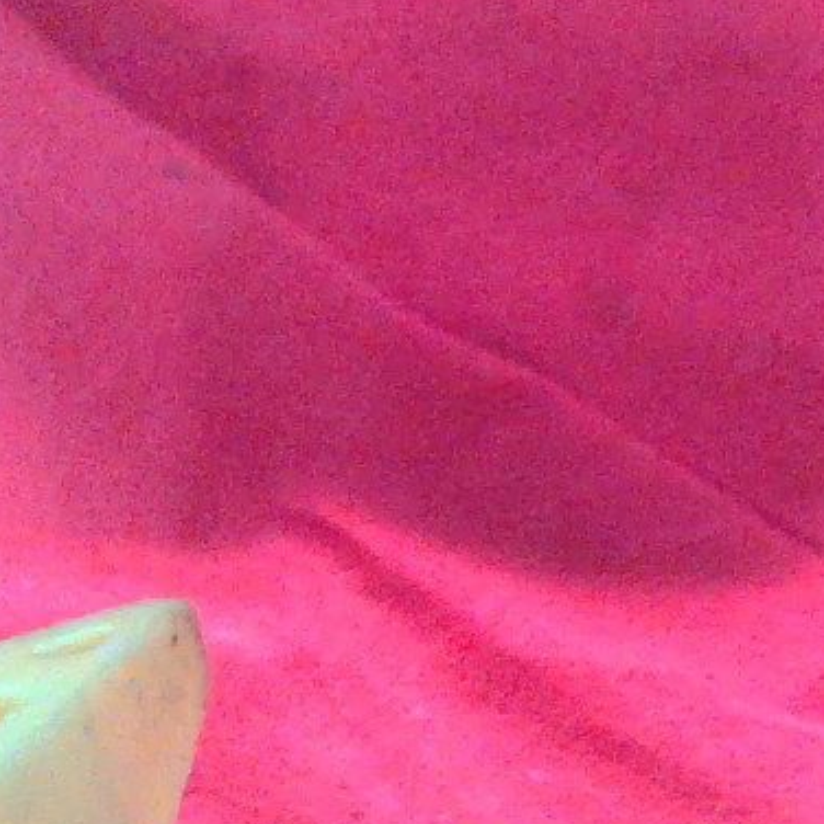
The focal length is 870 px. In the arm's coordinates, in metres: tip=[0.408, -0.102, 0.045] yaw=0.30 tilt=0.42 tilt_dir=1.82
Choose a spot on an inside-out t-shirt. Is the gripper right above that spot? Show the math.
Inside-out t-shirt: pixel (540, 242)
Spot straight below the gripper: (526, 570)
Error right in the picture: about 0.002 m
Error up in the picture: about 0.047 m
Picture right, in the arm's axes = (cos(yaw), sin(yaw)) = (cos(0.30), sin(0.30)) = (0.955, 0.296)
Picture up, in the arm's axes = (-sin(yaw), cos(yaw)) = (-0.296, 0.955)
Move = error right * picture right + error up * picture up = 0.002 * (0.955, 0.296) + 0.047 * (-0.296, 0.955) = (-0.012, 0.045) m
Target = tip + move = (0.408, -0.102) + (-0.012, 0.045) = (0.396, -0.057) m
Distance to move = sqrt((-0.012)^2 + 0.045^2) = 0.047 m
Lined up (within 0.02 m)? 0.047 >= 0.02, so no
